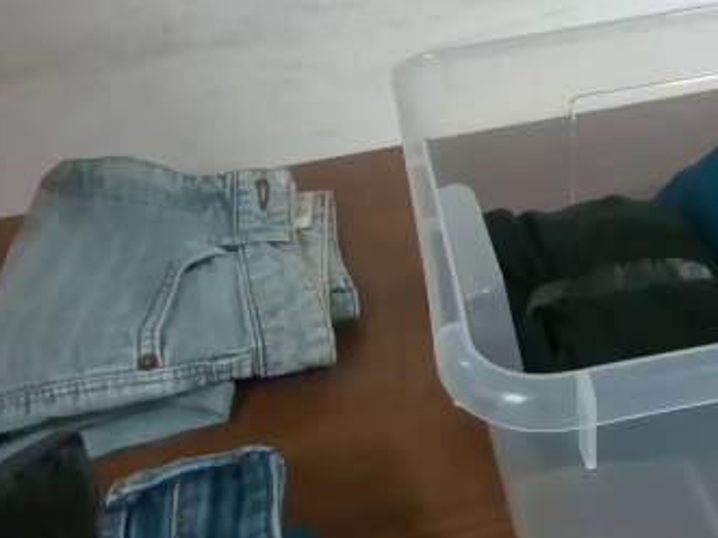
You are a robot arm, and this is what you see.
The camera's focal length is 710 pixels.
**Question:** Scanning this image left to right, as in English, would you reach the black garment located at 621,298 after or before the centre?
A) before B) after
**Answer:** B

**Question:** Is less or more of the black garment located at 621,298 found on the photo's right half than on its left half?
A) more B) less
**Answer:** A

